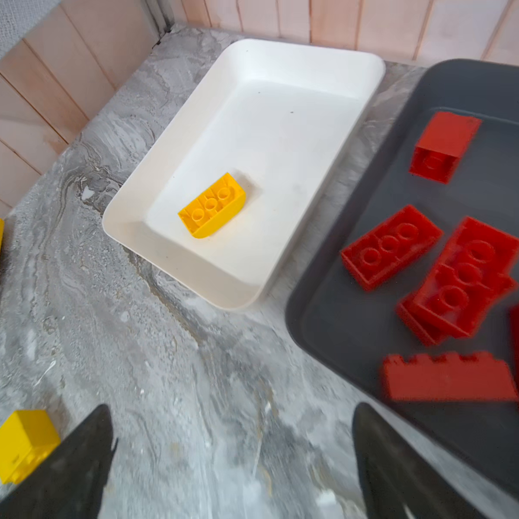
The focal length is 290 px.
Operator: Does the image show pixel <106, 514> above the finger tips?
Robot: no
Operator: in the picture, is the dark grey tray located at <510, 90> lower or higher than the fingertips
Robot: higher
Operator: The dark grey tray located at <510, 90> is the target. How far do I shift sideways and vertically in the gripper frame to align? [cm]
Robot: right 23.5 centimetres, then up 9.3 centimetres
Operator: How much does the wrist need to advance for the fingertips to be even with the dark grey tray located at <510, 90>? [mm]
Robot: approx. 207 millimetres
